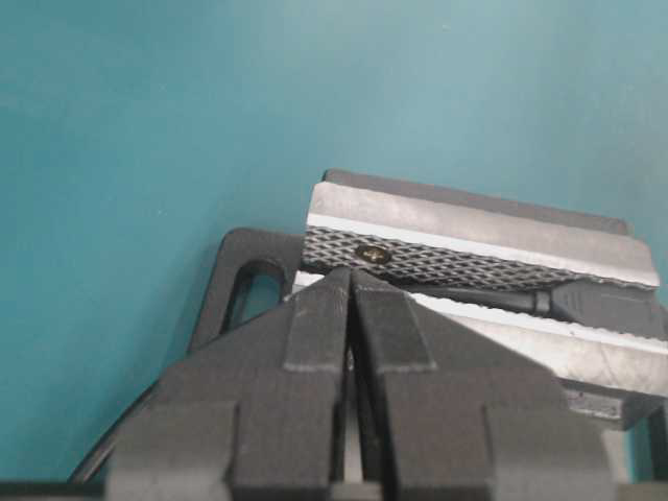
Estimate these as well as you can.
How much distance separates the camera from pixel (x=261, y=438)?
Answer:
7.5 cm
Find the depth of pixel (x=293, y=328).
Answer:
10.4 cm
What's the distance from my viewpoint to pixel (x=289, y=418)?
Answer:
7.8 cm
